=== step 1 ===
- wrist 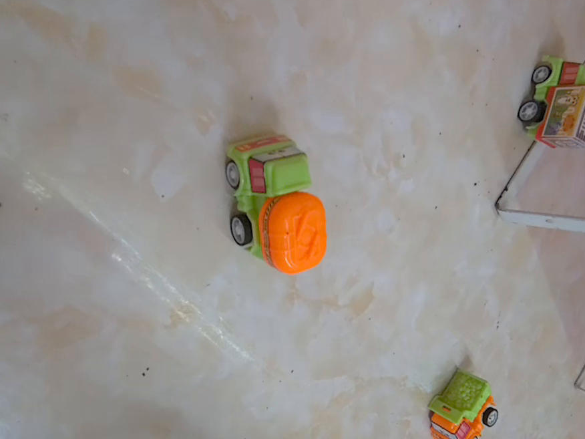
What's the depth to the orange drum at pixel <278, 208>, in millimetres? 173 mm
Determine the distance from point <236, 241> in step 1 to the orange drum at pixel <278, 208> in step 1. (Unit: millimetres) 35 mm
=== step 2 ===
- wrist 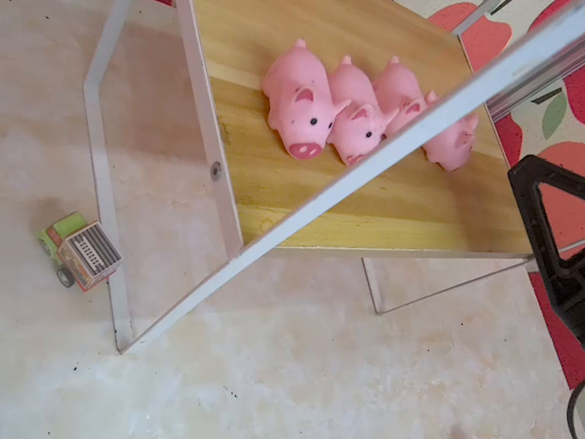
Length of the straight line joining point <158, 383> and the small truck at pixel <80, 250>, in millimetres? 102 mm
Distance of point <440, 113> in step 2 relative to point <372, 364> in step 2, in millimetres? 359 mm
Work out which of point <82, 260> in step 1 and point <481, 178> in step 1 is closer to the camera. point <82, 260> in step 1
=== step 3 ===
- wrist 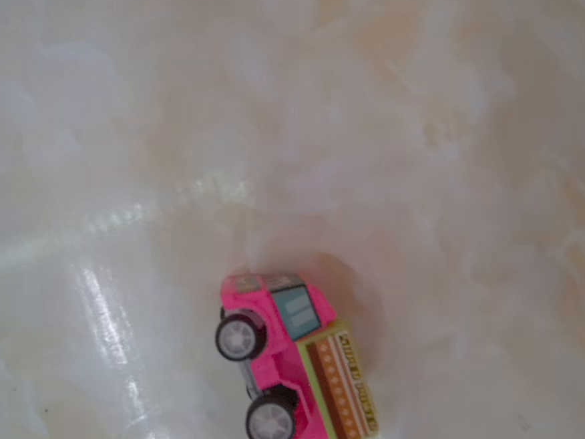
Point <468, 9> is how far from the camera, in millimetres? 137 mm
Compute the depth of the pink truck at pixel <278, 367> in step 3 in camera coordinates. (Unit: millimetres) 115 mm
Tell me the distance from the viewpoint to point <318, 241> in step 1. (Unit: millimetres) 181 mm
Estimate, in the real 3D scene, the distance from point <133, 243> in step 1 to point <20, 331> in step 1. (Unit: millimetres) 51 mm
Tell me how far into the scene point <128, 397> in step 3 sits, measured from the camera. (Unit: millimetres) 137 mm
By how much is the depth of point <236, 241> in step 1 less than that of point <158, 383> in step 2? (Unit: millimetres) 98 mm
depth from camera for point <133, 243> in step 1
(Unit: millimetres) 171 mm
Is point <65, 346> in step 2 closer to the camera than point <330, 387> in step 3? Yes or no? no
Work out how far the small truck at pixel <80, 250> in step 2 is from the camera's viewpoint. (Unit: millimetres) 265 mm
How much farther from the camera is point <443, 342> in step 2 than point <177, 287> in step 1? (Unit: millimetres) 347 mm
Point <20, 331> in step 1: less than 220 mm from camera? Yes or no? yes
